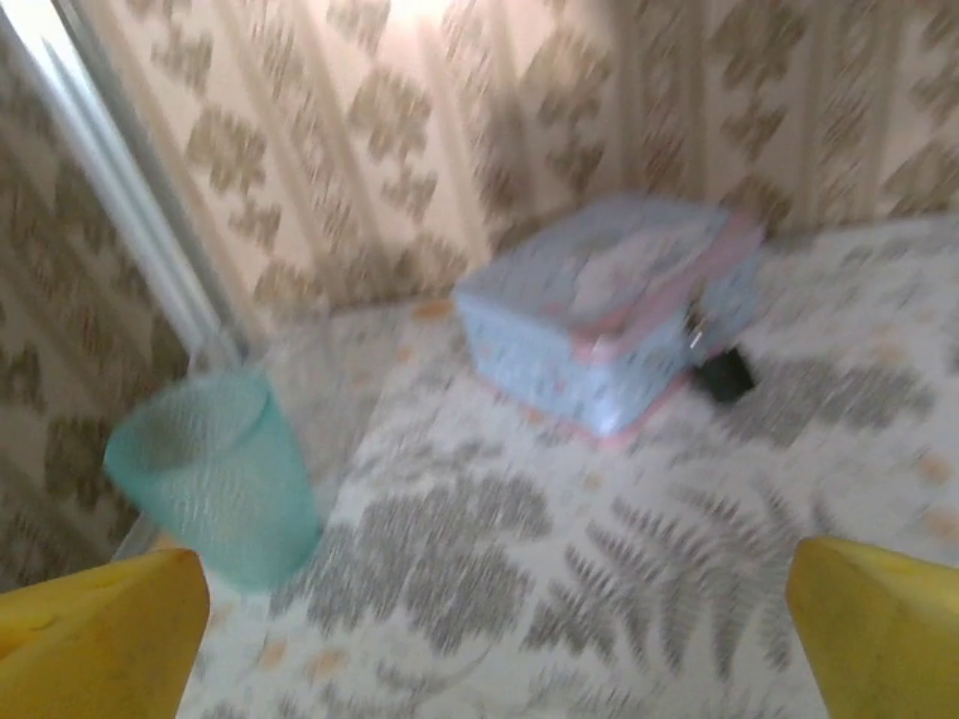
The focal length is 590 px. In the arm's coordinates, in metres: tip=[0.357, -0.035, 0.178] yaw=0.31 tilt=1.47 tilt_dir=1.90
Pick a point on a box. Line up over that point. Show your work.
Box: pixel (607, 321)
Where the gripper would land: below the picture
Offset right in the picture ≈ 0.048 m
Offset up in the picture ≈ 0.213 m
Picture right, in the arm's axes = (cos(yaw), sin(yaw)) = (cos(0.31), sin(0.31)) = (0.952, 0.305)
Picture up, in the arm's axes = (-sin(yaw), cos(yaw)) = (-0.305, 0.952)
Move = offset right × picture right + offset up × picture up = 0.048 × (0.952, 0.305) + 0.213 × (-0.305, 0.952) = (-0.019, 0.217) m
Target = tip + move = (0.357, -0.035) + (-0.019, 0.217) = (0.338, 0.182) m
Distance to move = √((-0.019)² + 0.217²) = 0.218 m
Lined up before the move (within 0.02 m)? 0.218 ≥ 0.02, so no
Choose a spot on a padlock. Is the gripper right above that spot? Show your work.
Padlock: pixel (727, 373)
Where the gripper would land: below the picture
Offset right in the picture ≈ 0.116 m
Offset up in the picture ≈ 0.227 m
Picture right, in the arm's axes = (cos(yaw), sin(yaw)) = (cos(0.31), sin(0.31)) = (0.952, 0.305)
Picture up, in the arm's axes = (-sin(yaw), cos(yaw)) = (-0.305, 0.952)
Move = offset right × picture right + offset up × picture up = 0.116 × (0.952, 0.305) + 0.227 × (-0.305, 0.952) = (0.041, 0.251) m
Target = tip + move = (0.357, -0.035) + (0.041, 0.251) = (0.398, 0.216) m
Distance to move = √(0.041² + 0.251²) = 0.254 m
Lined up (within 0.02 m)? 0.254 ≥ 0.02, so no
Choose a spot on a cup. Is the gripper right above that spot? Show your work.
Cup: pixel (218, 480)
Where the gripper would land: below the picture
Offset right in the picture ≈ -0.133 m
Offset up in the picture ≈ 0.122 m
Picture right, in the arm's axes = (cos(yaw), sin(yaw)) = (cos(0.31), sin(0.31)) = (0.952, 0.305)
Picture up, in the arm's axes = (-sin(yaw), cos(yaw)) = (-0.305, 0.952)
Move = offset right × picture right + offset up × picture up = -0.133 × (0.952, 0.305) + 0.122 × (-0.305, 0.952) = (-0.164, 0.076) m
Target = tip + move = (0.357, -0.035) + (-0.164, 0.076) = (0.193, 0.041) m
Distance to move = √((-0.164)² + 0.076²) = 0.181 m
Lined up (within 0.02 m)? 0.181 ≥ 0.02, so no
